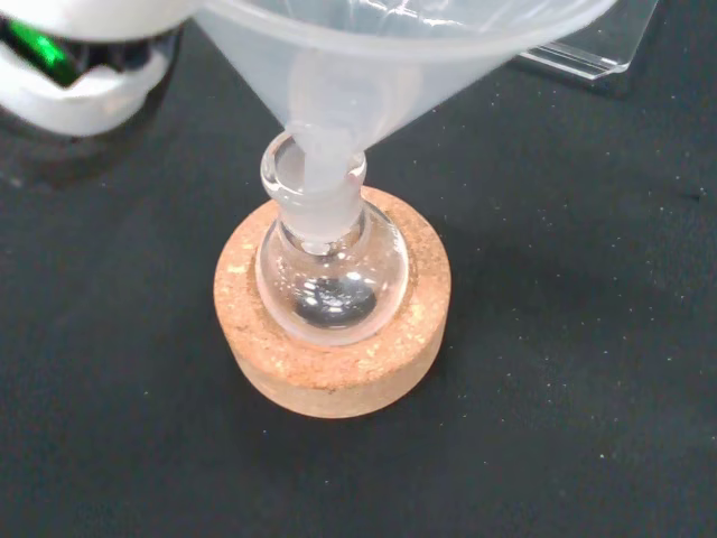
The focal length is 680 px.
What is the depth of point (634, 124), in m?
0.297
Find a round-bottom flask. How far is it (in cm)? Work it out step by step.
Position in the image: (332, 258)
Opposite edges: (266, 237), (405, 245)
Size in pixels = sqrt((405 - 266)^2 + (245 - 237)^2) = 139 px
Actual size: about 4.5 cm
Distance = focal length * actual size / size in pixels = 680 * 4.5 / 139 = 22.0 cm
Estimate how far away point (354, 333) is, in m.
0.214
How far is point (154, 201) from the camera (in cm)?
27.8
